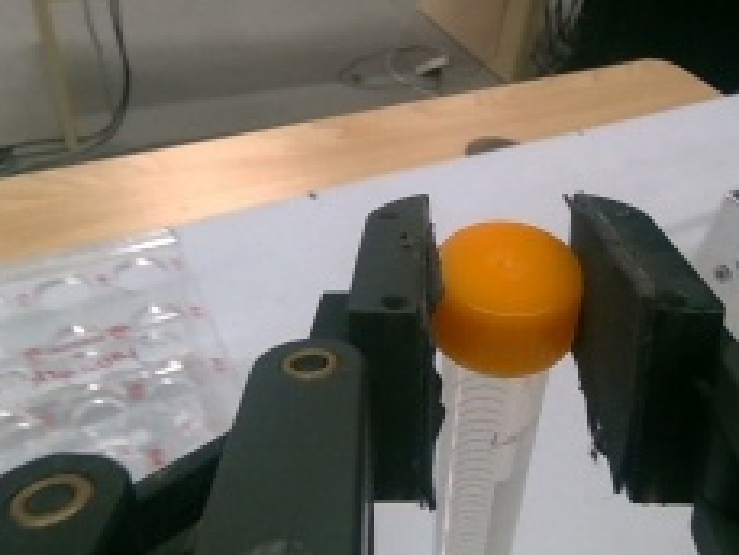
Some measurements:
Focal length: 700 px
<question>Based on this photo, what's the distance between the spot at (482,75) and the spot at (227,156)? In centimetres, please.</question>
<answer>164 cm</answer>
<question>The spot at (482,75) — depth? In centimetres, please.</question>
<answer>196 cm</answer>
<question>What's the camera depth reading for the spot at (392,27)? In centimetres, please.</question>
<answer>220 cm</answer>
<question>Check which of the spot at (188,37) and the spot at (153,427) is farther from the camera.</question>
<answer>The spot at (188,37)</answer>
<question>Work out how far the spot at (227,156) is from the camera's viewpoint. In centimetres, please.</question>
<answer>45 cm</answer>
